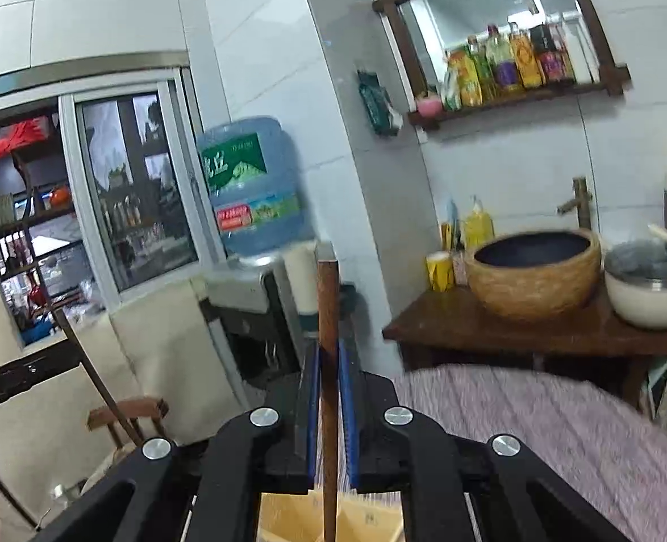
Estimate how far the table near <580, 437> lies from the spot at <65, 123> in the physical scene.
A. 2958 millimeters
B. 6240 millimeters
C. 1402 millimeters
C
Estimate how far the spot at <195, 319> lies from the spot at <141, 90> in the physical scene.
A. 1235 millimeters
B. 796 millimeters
B
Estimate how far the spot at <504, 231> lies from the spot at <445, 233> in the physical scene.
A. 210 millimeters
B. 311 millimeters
A
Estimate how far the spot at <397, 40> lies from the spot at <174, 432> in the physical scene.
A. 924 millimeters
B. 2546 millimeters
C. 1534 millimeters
C
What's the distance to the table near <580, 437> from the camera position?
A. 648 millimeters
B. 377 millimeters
B
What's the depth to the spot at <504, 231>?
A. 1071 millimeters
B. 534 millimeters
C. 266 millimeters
A
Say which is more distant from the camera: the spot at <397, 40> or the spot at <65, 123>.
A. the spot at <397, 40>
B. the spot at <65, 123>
A
